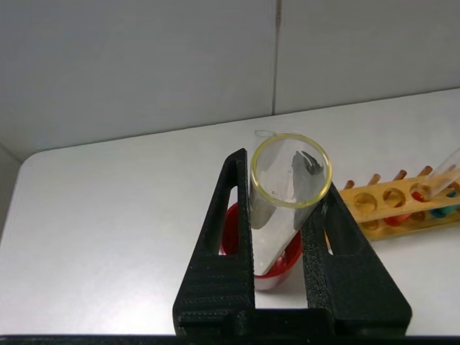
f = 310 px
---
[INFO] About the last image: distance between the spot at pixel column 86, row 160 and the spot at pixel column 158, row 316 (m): 0.255
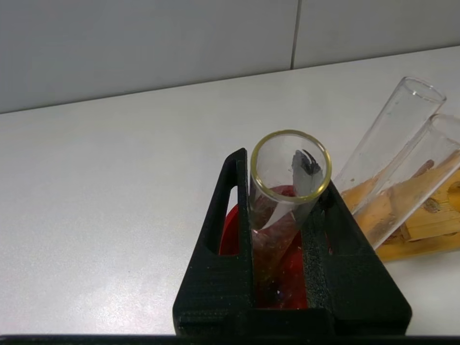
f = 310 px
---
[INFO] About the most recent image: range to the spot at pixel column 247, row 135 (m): 0.308
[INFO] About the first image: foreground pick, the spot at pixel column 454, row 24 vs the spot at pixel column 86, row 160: spot at pixel column 454, row 24
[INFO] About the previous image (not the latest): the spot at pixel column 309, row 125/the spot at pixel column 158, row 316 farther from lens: spot at pixel column 309, row 125
